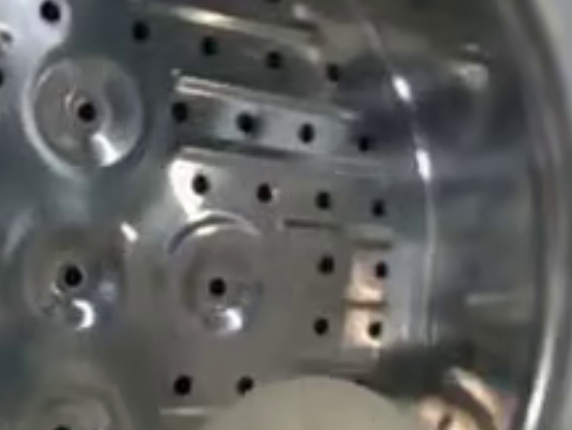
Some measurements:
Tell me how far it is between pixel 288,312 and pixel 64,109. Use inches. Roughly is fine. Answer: about 4 inches
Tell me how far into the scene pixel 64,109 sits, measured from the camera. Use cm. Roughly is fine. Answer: about 27 centimeters
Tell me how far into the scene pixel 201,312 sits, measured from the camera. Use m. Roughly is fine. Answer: about 0.29 meters
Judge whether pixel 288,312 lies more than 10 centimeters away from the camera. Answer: yes
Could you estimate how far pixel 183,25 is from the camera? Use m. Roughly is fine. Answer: about 0.29 meters
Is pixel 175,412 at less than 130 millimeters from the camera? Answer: no
